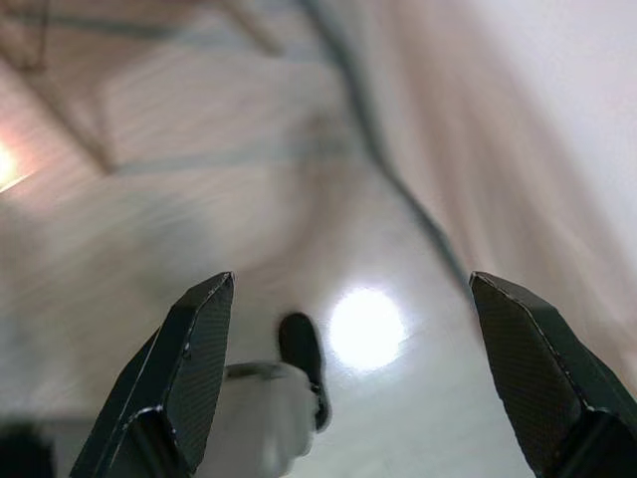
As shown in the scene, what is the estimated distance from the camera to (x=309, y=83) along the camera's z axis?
82.8 cm

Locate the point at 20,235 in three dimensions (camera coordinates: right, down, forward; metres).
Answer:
(-0.617, 0.002, 0.834)

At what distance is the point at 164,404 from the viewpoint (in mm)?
70

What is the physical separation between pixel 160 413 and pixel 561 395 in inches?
2.80

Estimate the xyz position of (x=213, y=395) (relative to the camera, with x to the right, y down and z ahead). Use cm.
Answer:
(-2.4, 3.7, 9.1)

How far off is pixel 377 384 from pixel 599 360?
2.085 ft

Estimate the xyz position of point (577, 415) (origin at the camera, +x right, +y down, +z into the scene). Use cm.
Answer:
(4.4, 3.1, 6.8)

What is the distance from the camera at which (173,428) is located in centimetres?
7.1

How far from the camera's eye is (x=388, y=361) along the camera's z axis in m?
0.667

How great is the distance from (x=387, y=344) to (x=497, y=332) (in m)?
0.595

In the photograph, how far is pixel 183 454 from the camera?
7.4 cm

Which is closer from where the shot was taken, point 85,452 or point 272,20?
point 85,452

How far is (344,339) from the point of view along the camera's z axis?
2.253 feet

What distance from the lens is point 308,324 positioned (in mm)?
690

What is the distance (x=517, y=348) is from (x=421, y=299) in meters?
0.580

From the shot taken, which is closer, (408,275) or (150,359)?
(150,359)

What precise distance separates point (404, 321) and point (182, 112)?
61.7 cm

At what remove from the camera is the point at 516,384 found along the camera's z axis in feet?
0.289

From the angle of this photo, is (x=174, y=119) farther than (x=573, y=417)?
Yes

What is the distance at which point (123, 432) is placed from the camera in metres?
0.065

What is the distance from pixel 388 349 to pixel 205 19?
2.554ft
